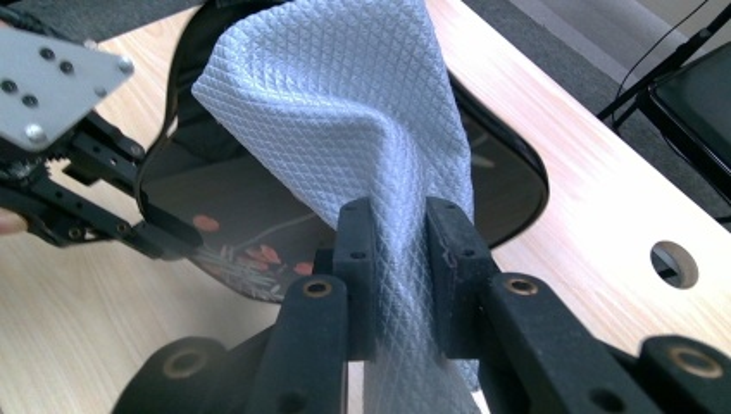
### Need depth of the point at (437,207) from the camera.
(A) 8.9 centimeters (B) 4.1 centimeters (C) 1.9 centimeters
(A) 8.9 centimeters

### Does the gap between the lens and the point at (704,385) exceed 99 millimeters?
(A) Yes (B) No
(B) No

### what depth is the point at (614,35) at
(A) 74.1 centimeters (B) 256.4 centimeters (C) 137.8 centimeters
(C) 137.8 centimeters

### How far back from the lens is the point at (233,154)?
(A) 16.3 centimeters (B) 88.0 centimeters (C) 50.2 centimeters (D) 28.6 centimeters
(A) 16.3 centimeters

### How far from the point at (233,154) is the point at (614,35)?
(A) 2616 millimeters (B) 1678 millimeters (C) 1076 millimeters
(B) 1678 millimeters

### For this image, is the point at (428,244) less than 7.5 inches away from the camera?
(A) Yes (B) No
(A) Yes

